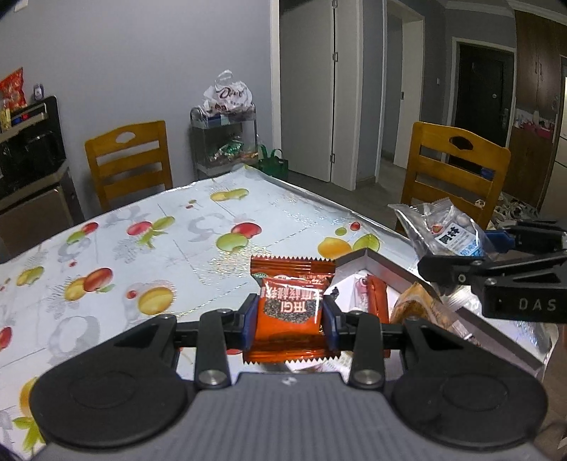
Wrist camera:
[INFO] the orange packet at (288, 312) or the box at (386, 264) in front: The orange packet
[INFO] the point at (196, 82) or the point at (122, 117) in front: The point at (122, 117)
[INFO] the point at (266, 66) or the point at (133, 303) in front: The point at (133, 303)
